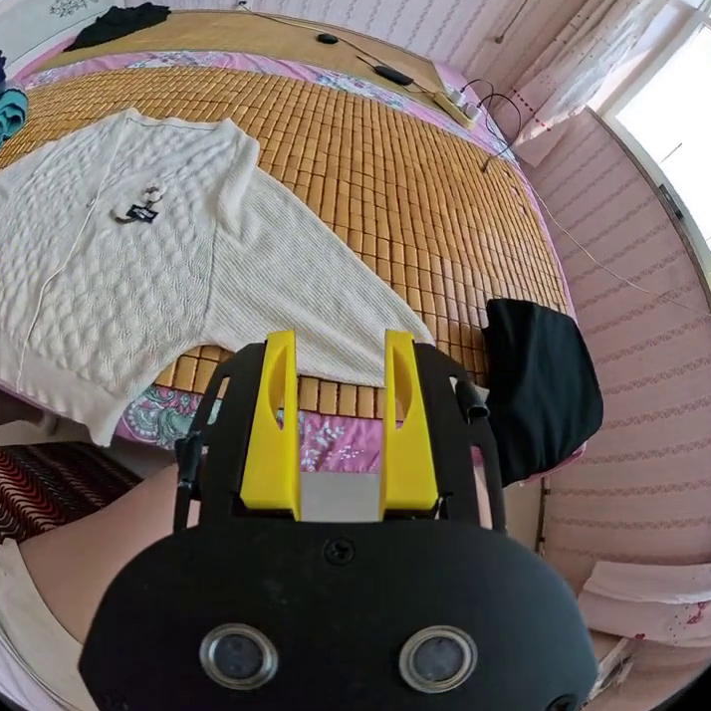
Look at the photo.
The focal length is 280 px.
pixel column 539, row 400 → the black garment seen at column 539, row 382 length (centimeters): 3.1
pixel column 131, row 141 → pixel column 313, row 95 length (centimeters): 51.4
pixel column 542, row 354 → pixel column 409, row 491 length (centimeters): 50.5
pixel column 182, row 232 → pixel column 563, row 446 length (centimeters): 75.7
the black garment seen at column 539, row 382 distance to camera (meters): 0.432
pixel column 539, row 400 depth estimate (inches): 16.7
